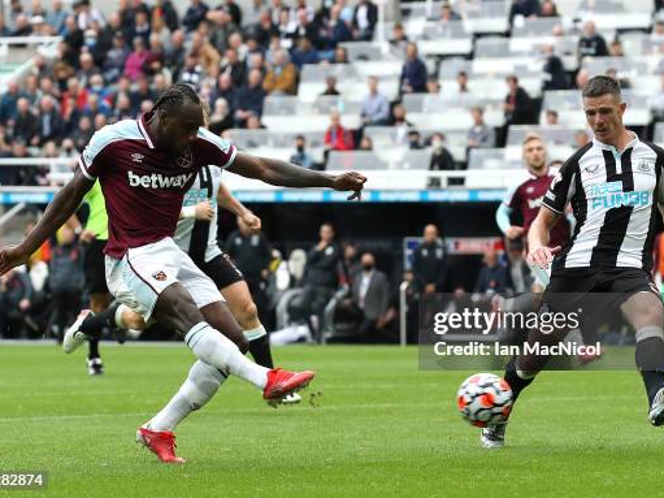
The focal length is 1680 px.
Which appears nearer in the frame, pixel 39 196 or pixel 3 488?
pixel 3 488

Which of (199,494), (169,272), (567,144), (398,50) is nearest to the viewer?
(199,494)

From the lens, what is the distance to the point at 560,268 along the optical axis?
33.4ft

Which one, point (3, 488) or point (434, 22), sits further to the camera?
point (434, 22)

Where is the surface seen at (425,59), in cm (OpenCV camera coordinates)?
(170, -345, 3050)

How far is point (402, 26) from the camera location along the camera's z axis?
31286 mm

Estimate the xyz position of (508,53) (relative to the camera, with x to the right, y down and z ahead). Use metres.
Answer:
(3.09, -3.41, 29.27)

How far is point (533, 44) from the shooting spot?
2908 centimetres

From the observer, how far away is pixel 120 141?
9.54 m

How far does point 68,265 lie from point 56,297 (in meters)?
0.61

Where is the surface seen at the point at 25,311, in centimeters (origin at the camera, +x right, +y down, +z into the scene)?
(-528, 107, 2892)

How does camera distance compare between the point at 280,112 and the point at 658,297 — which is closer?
the point at 658,297

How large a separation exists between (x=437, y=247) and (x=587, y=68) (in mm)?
3974

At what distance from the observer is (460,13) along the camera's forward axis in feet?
102

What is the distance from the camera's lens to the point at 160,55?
3319 centimetres

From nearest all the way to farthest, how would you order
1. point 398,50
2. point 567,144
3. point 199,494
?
point 199,494 → point 567,144 → point 398,50

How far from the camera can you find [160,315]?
952 centimetres

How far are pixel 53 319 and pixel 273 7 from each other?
883 cm

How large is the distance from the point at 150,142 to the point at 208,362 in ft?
4.40

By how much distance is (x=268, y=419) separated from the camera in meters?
12.6

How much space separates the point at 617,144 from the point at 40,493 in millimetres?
4063

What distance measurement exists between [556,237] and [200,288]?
7.13 metres

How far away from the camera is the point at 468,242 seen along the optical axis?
1065 inches
